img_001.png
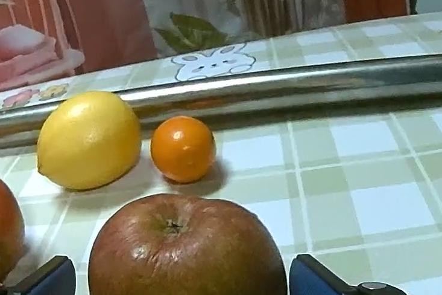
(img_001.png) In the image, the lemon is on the left.
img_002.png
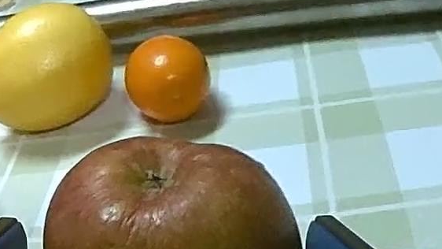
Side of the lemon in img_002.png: left.
